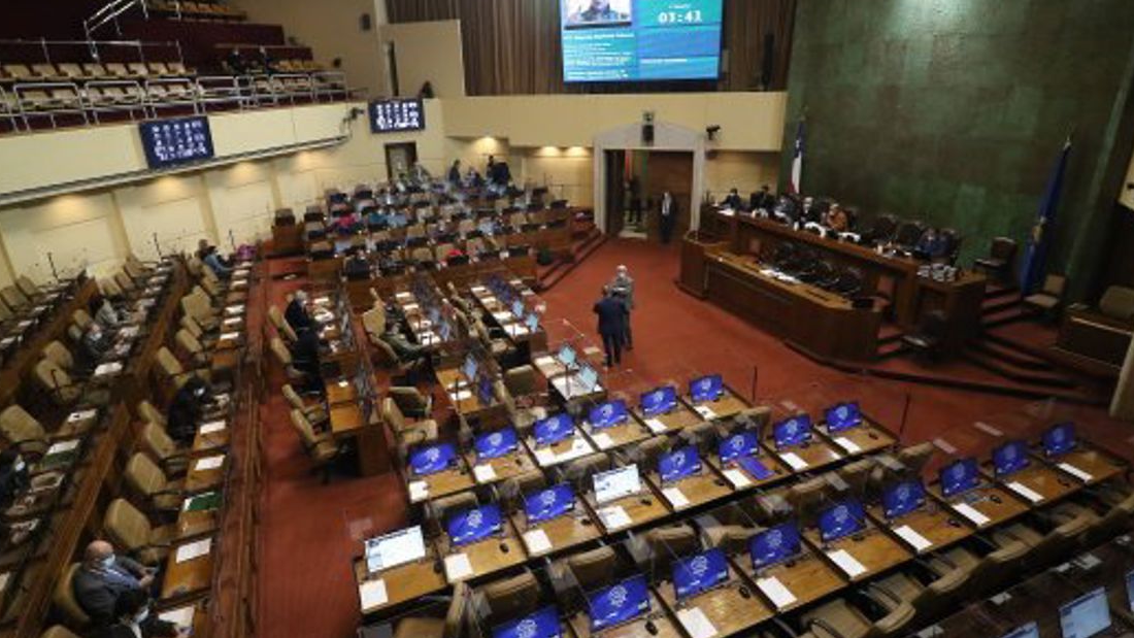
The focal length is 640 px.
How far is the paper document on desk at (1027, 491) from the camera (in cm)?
623.6
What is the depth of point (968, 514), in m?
5.93
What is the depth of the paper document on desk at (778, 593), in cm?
507.4
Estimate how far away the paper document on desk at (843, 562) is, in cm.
535.5
